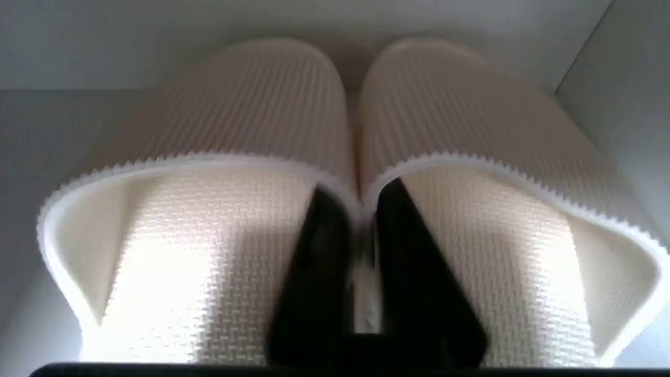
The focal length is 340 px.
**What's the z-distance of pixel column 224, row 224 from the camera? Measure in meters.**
approx. 0.141 m

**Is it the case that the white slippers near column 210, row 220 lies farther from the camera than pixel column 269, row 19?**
no

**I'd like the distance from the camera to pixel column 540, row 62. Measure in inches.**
approx. 8.2 in

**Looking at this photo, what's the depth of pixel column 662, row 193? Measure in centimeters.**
approx. 14.1 cm

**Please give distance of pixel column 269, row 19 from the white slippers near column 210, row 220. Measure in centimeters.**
approx. 11.7 cm

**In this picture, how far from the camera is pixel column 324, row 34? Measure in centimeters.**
approx. 19.6 cm

